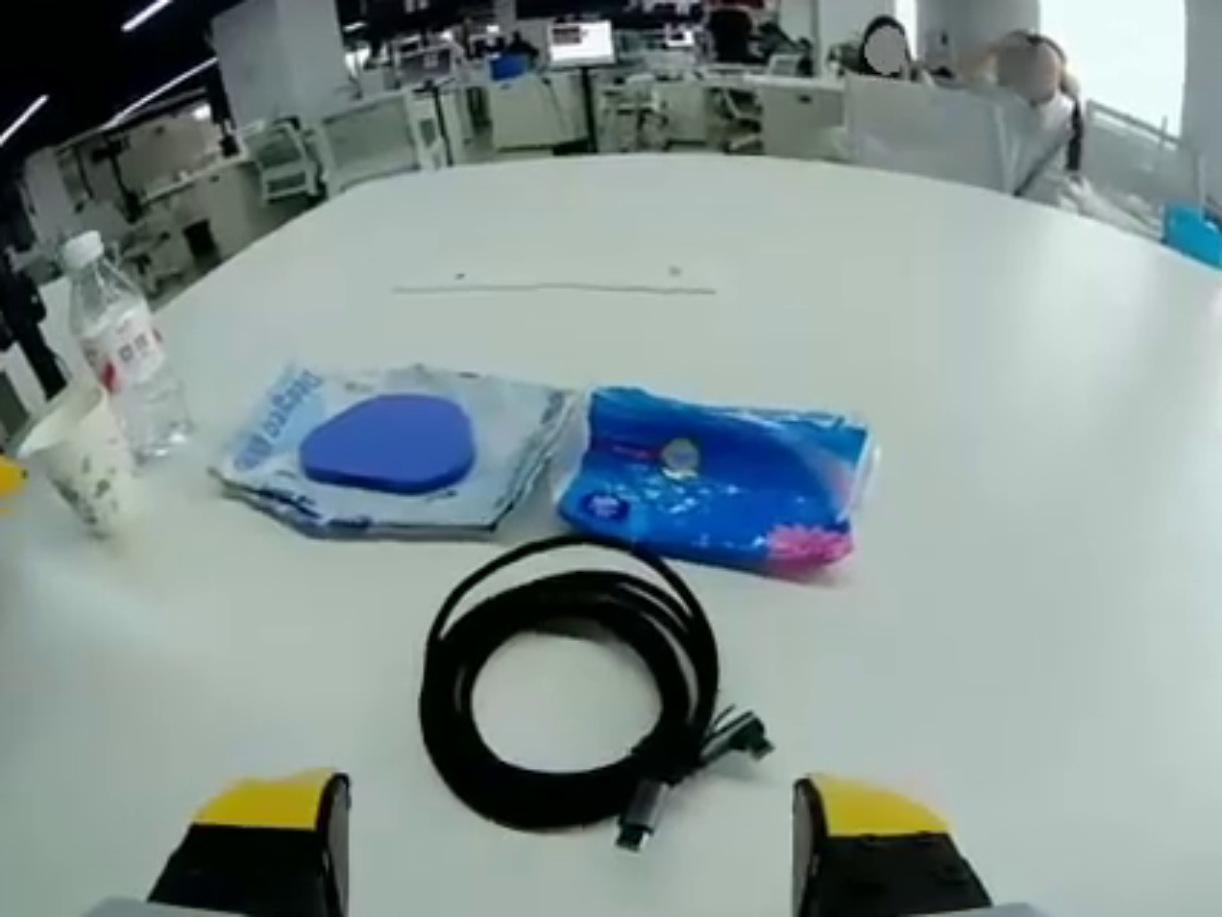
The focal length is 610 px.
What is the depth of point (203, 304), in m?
0.65
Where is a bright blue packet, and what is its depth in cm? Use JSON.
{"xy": [724, 480], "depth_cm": 27.2}
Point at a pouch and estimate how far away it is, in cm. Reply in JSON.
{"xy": [494, 436], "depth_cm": 31.9}
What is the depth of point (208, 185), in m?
3.30
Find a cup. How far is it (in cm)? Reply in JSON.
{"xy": [82, 457], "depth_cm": 28.7}
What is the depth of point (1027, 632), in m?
0.20
